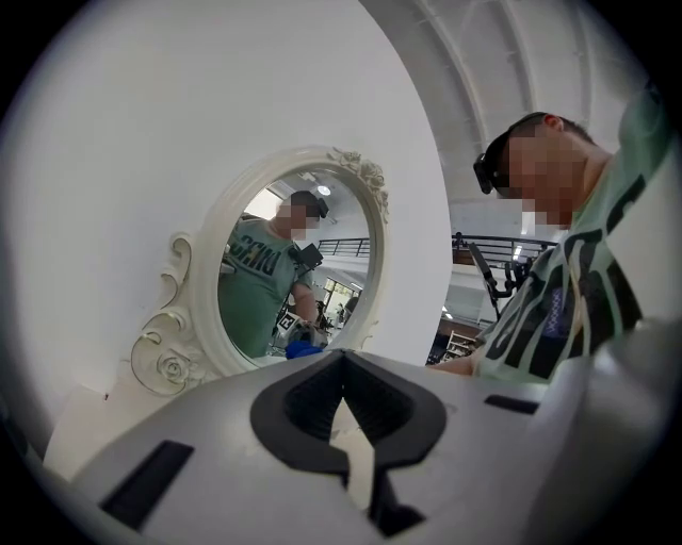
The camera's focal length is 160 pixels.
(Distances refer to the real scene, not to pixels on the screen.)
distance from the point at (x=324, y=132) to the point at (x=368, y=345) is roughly 28.0 inches
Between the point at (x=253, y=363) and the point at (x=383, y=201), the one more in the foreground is the point at (x=253, y=363).
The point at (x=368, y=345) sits 23.1 inches from the camera.
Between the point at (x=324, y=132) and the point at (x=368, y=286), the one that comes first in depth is the point at (x=324, y=132).
